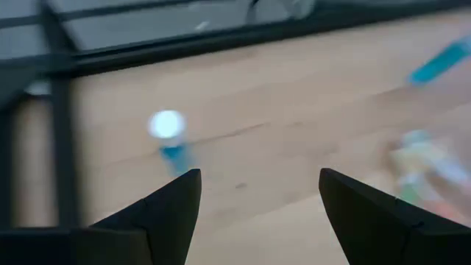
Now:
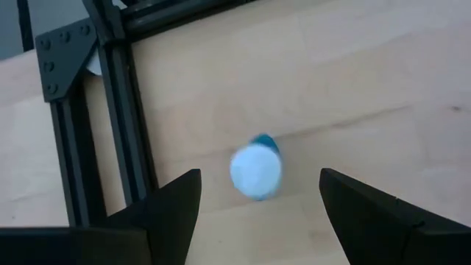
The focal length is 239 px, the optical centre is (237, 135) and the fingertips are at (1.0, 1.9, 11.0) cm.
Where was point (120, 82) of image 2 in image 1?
[60, 103]
